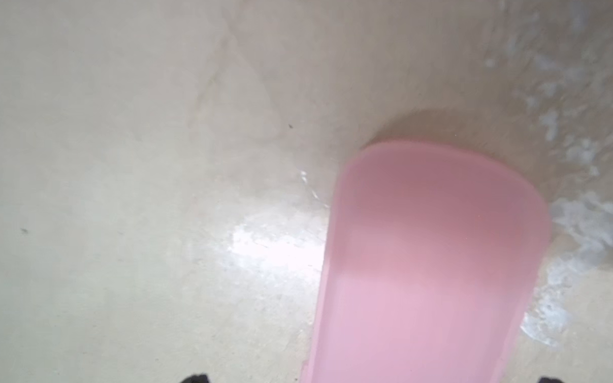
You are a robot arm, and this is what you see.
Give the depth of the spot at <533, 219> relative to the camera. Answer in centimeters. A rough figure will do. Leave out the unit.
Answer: 11
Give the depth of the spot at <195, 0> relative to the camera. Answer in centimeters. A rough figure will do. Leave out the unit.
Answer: 14
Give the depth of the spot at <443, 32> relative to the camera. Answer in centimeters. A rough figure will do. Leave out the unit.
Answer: 11
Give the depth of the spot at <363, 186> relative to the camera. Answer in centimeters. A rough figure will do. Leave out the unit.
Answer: 13
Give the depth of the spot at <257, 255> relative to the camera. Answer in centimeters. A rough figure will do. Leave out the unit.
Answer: 16
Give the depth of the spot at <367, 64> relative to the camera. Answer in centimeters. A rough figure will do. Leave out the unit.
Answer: 12
